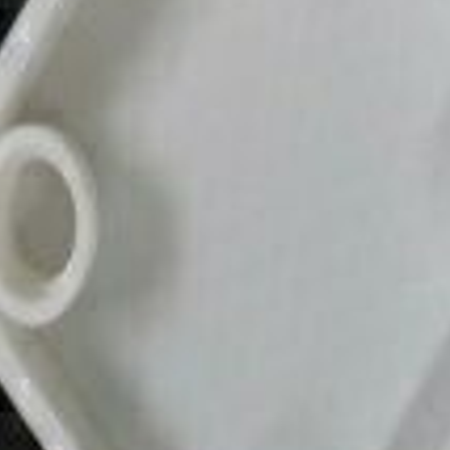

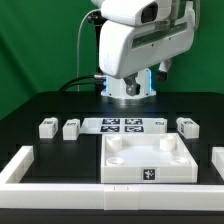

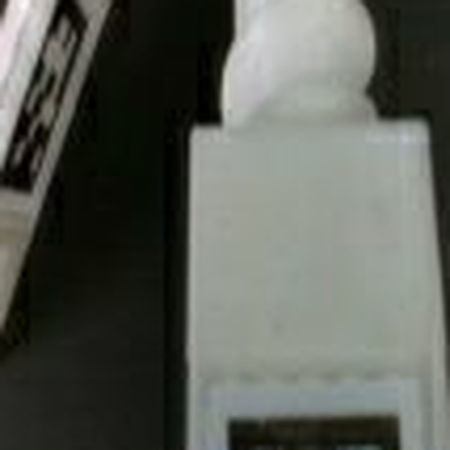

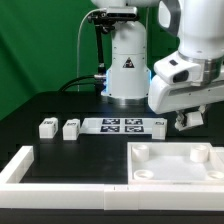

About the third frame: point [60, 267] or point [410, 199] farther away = point [60, 267]
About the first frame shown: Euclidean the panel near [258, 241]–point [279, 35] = 1.6 inches
